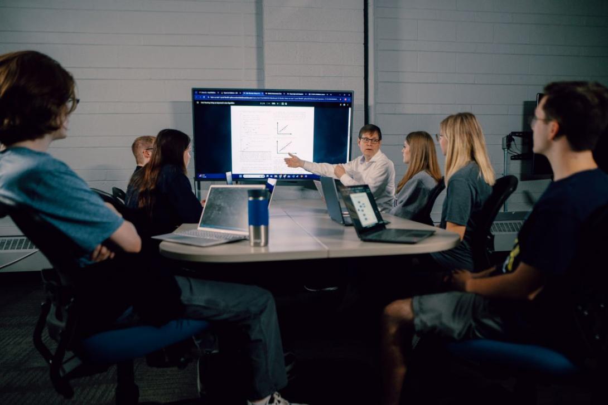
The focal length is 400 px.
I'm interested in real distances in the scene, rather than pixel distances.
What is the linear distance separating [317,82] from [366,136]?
770 millimetres

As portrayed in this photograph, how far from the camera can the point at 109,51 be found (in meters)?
3.76

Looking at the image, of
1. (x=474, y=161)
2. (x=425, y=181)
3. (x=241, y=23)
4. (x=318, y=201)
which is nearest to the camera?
(x=474, y=161)

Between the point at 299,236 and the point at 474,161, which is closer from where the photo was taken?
the point at 299,236

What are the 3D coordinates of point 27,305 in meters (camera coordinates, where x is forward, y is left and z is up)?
(3.05, 2.09, -0.78)

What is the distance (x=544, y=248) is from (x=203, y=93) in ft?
9.66

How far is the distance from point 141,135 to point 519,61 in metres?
3.95

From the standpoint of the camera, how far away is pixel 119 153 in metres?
3.85

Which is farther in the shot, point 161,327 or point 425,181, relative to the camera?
point 425,181

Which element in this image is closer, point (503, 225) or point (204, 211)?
point (204, 211)

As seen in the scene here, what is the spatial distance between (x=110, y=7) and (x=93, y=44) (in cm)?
37

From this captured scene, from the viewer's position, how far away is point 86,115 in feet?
12.4

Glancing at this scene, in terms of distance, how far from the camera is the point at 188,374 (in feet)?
6.65

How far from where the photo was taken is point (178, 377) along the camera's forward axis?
200 cm

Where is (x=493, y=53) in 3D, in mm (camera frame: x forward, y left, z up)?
(4238, -1988, 1569)

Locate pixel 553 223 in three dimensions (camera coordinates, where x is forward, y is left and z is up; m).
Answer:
(1.03, -0.64, -0.05)

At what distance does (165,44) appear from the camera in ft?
12.5

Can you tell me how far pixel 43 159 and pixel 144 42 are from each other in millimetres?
3174

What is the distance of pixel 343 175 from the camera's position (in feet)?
10.9

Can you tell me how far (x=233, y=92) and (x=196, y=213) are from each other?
1501mm

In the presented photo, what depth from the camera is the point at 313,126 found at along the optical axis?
352 cm

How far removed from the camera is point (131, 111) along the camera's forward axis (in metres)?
3.82

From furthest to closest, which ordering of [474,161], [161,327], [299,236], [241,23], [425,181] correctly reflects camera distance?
[241,23] → [425,181] → [474,161] → [299,236] → [161,327]
